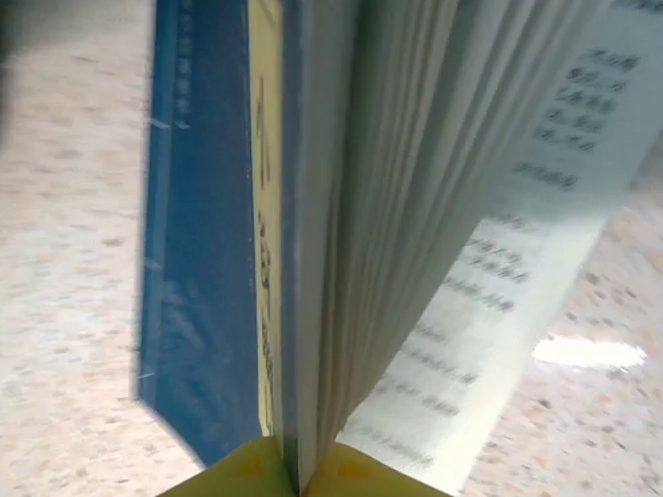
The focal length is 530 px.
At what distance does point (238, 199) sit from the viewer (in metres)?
0.163

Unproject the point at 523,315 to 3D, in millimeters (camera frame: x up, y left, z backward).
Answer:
(-19, -53, -149)

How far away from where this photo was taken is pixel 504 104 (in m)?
0.129

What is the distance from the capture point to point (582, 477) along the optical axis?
15.6cm

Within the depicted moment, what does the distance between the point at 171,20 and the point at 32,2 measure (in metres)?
0.061

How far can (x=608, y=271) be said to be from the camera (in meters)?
0.137

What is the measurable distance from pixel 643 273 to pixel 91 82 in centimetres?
18.0

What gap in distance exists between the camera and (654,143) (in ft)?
0.414

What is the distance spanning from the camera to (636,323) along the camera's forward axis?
0.138 m

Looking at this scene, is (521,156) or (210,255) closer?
(521,156)

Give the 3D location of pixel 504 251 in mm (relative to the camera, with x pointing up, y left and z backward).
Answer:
(-1, -47, -145)

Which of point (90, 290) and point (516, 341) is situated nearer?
point (516, 341)

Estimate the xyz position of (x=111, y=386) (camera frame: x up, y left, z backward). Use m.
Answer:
(-0.062, 0.099, -0.225)

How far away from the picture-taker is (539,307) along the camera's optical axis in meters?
0.146

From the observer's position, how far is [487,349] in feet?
0.510

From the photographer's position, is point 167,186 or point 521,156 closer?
point 521,156

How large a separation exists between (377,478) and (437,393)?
0.096m

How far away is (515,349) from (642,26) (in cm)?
8.5

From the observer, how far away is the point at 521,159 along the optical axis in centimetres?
13.7

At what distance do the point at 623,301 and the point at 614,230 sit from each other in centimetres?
1.9

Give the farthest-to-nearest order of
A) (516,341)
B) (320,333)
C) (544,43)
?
1. (516,341)
2. (544,43)
3. (320,333)

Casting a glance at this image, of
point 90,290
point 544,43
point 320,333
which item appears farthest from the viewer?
point 90,290

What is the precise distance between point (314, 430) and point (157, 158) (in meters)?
0.128
